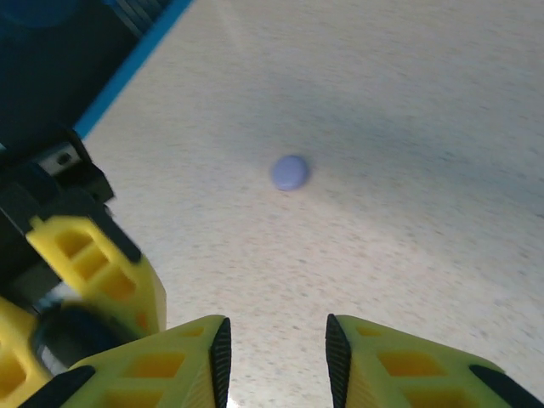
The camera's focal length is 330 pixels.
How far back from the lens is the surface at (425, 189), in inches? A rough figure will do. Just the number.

15

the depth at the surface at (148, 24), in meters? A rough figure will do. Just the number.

0.73

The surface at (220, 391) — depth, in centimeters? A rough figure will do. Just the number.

8

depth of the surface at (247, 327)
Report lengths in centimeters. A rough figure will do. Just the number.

39

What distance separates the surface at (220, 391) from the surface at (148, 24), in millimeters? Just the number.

832

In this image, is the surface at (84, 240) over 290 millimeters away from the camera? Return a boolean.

false

